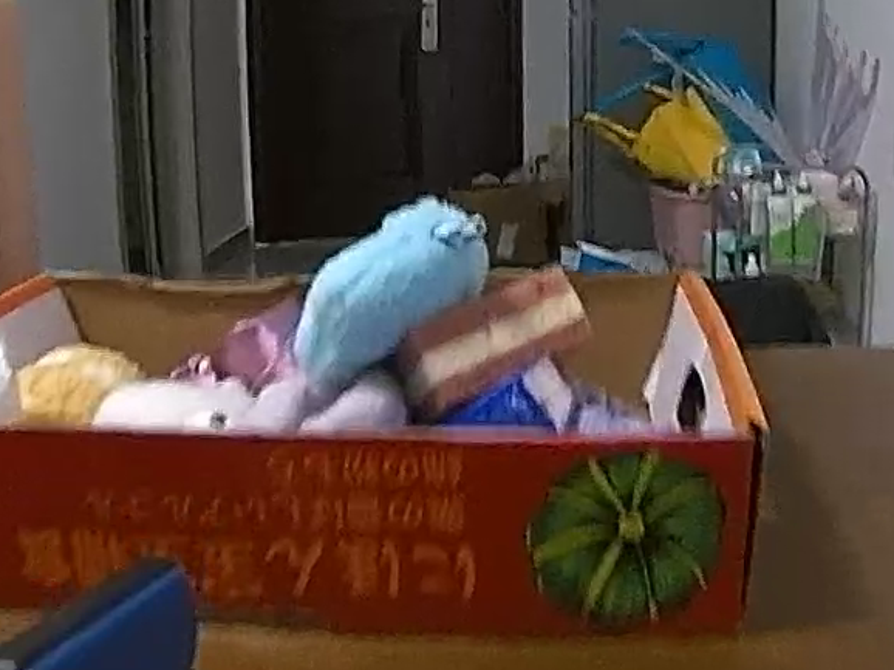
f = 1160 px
**Question:** Does the blue plush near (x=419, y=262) have a width above 0.026 metres?
**Answer:** Yes.

**Question:** To reach the blue plush in this image, which way should the orange-edged cardboard box near (x=395, y=534) go vertically?
**Answer:** up

